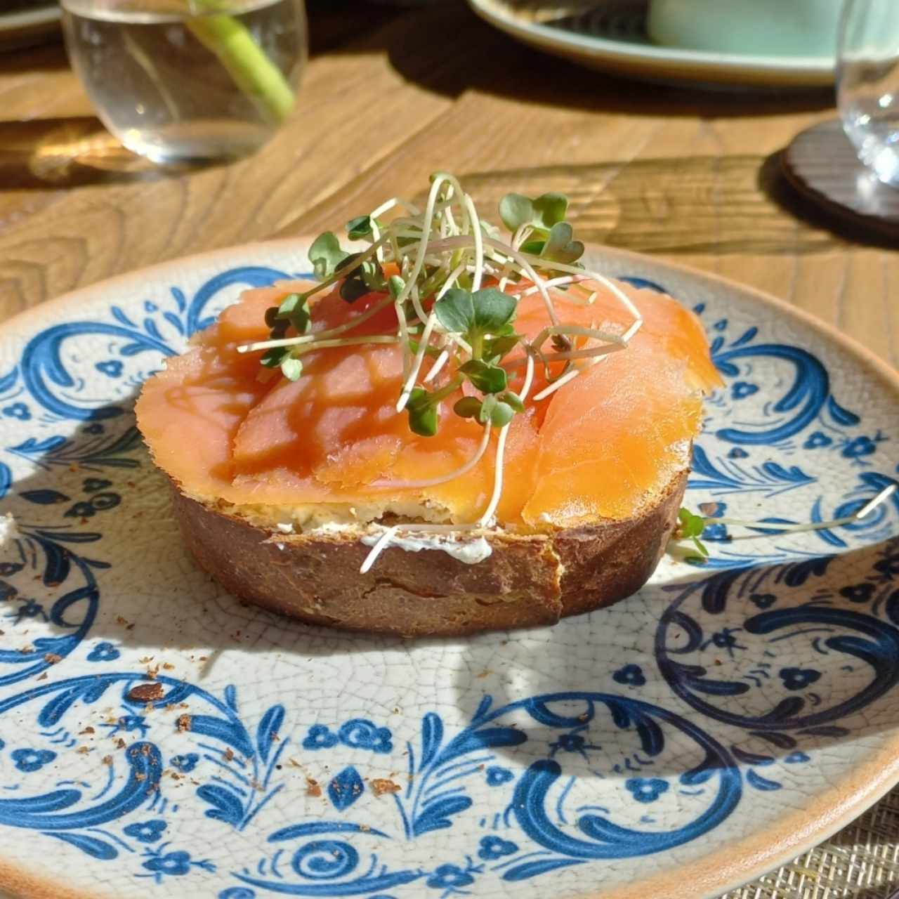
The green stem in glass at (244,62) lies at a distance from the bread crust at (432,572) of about 260 mm.
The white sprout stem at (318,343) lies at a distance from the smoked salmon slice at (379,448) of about 32 mm.
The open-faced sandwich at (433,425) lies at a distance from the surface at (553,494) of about 27 mm.
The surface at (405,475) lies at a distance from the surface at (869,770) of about 104 mm.
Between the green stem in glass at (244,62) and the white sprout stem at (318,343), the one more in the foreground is the white sprout stem.
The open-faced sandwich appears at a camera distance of 345 mm.
